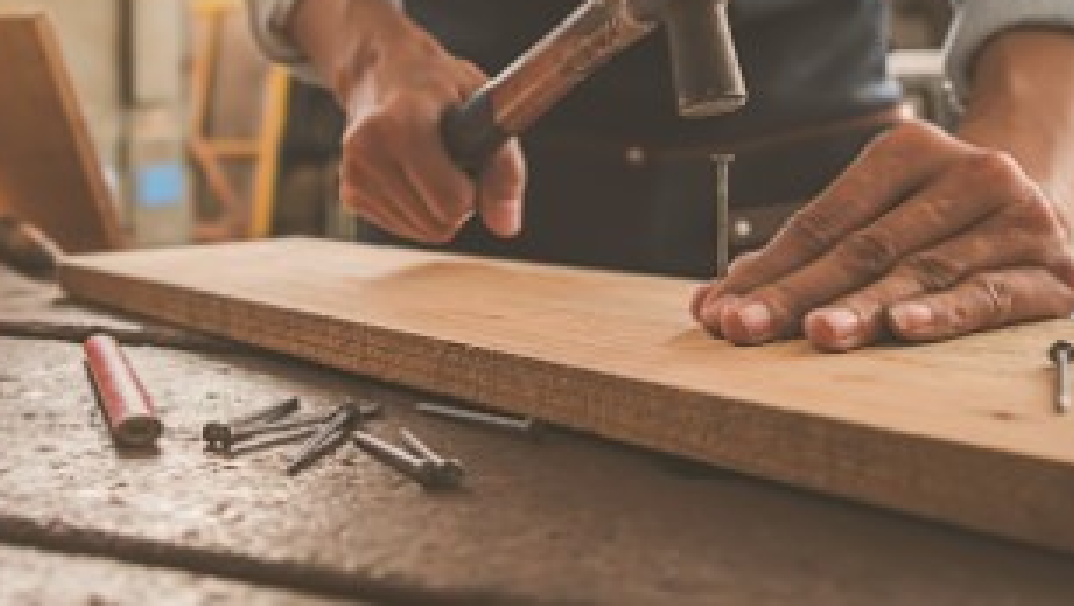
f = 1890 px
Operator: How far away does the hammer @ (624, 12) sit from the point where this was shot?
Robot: Approximately 46.8 in
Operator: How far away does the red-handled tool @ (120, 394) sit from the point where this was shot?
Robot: Approximately 44.4 in
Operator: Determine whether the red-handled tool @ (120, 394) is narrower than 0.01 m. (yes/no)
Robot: No
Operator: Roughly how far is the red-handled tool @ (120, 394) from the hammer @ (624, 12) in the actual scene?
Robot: Approximately 15.2 in
